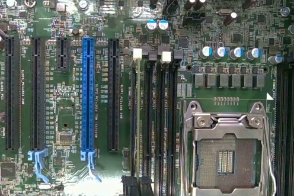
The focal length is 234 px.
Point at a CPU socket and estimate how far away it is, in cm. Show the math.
Location: (226, 156)
Opposite edges: (180, 159), (270, 161)
Size in the image = √((270 − 180)² + (161 − 159)²) = 90 px
Physical size ≈ 7.8 cm
Depth = focal length × physical size / size in the image = 234 × 7.8 / 90 = 20.3 cm
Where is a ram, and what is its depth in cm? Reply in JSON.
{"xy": [139, 120], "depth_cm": 19.0}
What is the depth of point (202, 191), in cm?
19.4
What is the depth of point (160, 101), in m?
0.194
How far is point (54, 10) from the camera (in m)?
0.190
